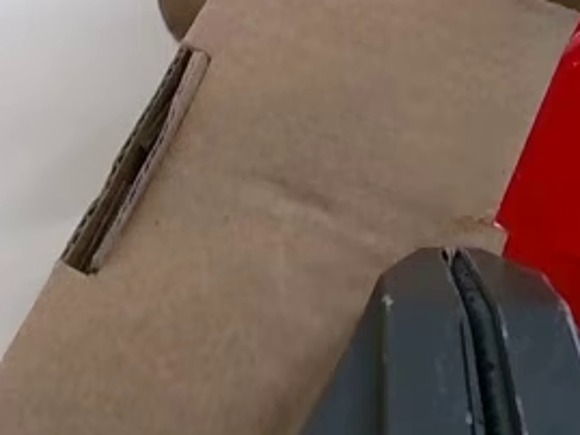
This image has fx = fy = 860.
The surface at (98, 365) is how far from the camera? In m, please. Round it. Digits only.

0.10

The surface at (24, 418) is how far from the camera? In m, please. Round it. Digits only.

0.10

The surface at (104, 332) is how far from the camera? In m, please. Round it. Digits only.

0.11

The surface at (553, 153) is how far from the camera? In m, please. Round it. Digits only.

0.11

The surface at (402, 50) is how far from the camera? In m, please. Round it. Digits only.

0.12

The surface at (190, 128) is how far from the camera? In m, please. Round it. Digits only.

0.12

